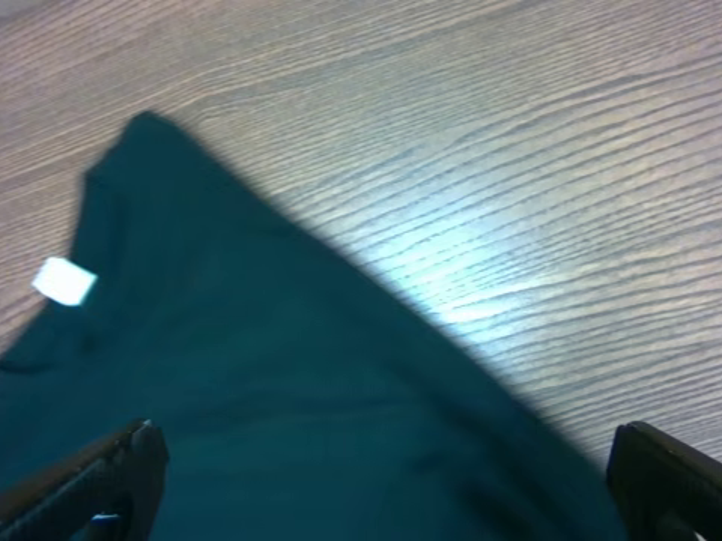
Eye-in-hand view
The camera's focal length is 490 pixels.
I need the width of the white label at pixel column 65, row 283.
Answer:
3.3 cm.
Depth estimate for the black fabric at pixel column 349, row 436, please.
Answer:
33.2 cm.
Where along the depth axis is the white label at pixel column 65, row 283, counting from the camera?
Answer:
38.9 cm.
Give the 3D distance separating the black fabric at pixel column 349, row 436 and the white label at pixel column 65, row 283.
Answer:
26.1 cm.
